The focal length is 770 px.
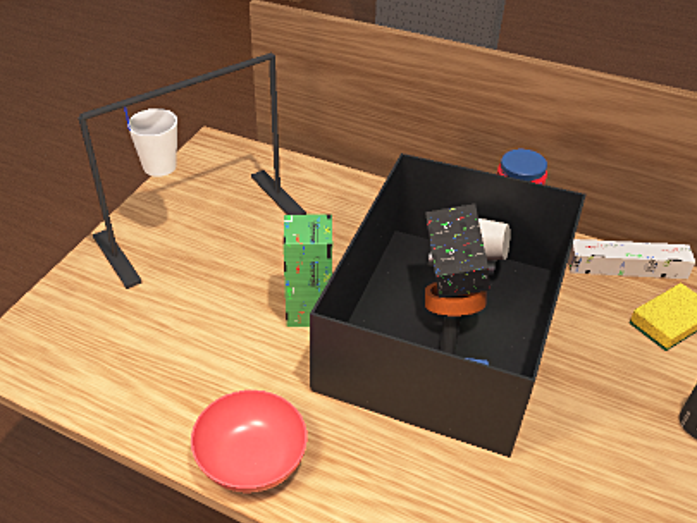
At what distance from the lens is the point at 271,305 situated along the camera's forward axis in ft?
4.215

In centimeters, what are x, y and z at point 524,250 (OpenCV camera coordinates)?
(29.7, -1.8, 135.5)

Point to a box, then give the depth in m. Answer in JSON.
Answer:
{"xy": [630, 258], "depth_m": 1.334}

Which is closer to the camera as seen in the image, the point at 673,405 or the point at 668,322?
the point at 673,405

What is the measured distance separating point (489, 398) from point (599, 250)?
44.9 cm

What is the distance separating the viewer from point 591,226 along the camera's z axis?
67.21 inches

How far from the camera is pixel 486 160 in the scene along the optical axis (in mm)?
1715

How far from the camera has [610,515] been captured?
1029 millimetres

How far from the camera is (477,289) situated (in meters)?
1.186

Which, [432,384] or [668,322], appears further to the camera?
[668,322]

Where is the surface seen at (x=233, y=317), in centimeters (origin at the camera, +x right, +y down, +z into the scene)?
(-19.1, 9.2, 126.2)

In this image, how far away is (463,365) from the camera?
3.273 ft

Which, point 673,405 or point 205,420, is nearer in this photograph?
point 205,420

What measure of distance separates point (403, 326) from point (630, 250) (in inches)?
16.25

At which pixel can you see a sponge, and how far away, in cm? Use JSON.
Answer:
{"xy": [673, 317], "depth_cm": 125.0}

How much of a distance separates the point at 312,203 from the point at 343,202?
0.195ft

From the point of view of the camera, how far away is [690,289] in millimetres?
1296

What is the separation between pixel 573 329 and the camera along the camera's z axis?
4.158 ft

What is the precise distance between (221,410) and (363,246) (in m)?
0.342
